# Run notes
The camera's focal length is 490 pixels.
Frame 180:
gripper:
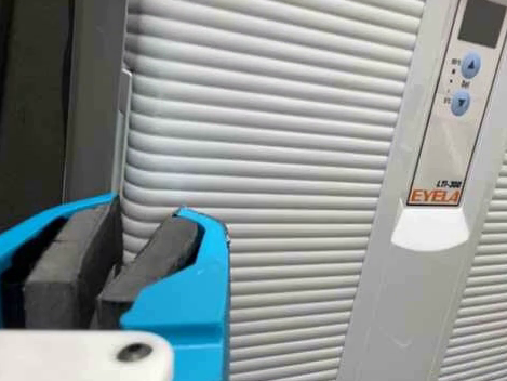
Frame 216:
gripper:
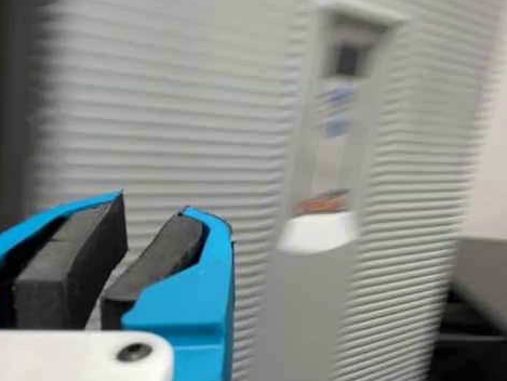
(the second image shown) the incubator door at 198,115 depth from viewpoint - 25.1 cm
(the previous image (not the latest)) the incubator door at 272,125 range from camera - 20.5 cm
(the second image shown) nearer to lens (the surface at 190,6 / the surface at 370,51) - the surface at 190,6
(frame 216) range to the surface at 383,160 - 31.9 cm
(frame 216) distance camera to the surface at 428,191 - 34.9 cm
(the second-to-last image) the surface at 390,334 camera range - 27.3 cm
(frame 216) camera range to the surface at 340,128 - 29.6 cm
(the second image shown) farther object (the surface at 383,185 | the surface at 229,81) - the surface at 383,185
